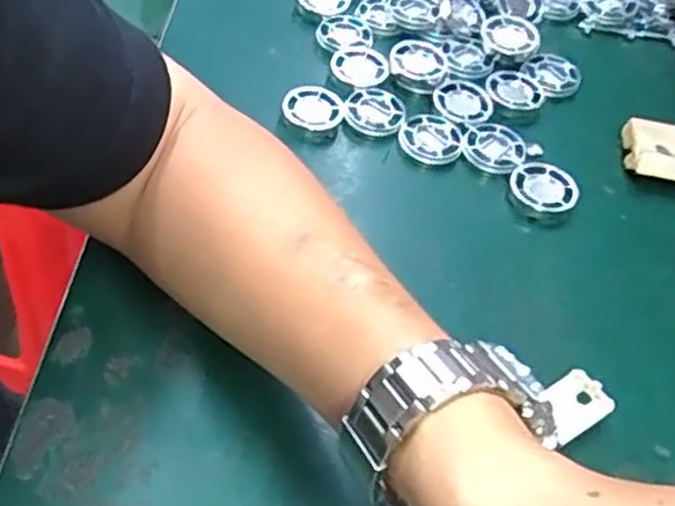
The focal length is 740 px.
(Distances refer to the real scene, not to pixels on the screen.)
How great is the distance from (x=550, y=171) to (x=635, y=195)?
57mm

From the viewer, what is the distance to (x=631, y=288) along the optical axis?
46.0cm

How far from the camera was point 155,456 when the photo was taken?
0.341 metres

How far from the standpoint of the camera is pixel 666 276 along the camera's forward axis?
0.469 metres

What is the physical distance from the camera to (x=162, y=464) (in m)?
0.339

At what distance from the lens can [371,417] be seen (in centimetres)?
24.1

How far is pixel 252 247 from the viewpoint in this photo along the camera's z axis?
295mm

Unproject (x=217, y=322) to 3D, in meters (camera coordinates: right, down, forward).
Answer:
(-0.054, 0.031, 0.325)

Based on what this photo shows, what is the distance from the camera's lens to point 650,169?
1.676 feet

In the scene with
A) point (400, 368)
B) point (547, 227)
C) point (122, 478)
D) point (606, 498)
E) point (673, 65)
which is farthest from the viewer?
point (673, 65)

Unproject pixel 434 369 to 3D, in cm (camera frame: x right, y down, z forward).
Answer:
(2.8, 3.6, 24.0)

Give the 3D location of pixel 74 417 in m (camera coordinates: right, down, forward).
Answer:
(-0.127, 0.080, 0.344)

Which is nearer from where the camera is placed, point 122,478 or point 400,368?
point 400,368

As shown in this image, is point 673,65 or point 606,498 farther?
point 673,65

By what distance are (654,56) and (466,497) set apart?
0.484 metres

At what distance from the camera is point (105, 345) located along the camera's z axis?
370mm

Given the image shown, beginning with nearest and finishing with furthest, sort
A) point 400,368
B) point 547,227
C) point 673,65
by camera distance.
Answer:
point 400,368
point 547,227
point 673,65

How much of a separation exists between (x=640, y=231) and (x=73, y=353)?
34.3 cm

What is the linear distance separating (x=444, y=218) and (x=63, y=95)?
10.41 inches

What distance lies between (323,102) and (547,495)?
0.331 m

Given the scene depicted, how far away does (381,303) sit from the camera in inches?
10.48

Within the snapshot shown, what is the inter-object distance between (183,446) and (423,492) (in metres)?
0.154
